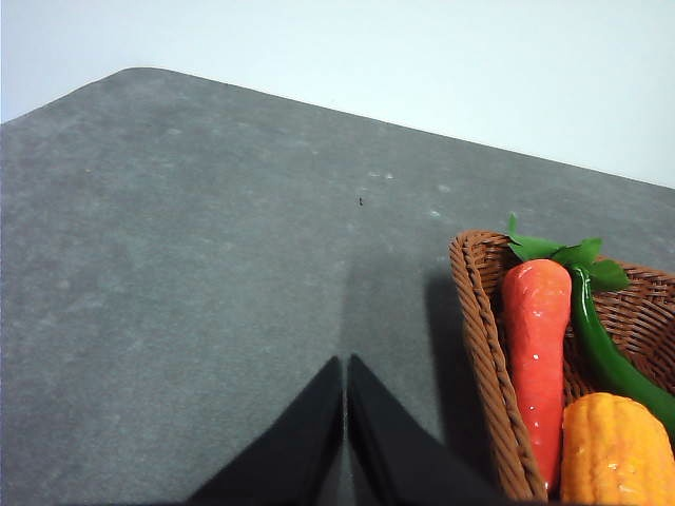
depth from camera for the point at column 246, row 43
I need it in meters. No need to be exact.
The camera is 0.68 metres from the point at column 246, row 43.

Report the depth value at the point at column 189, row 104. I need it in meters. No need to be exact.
About 0.61 metres from the camera.

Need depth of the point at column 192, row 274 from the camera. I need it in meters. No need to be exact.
It's 0.33 metres away.

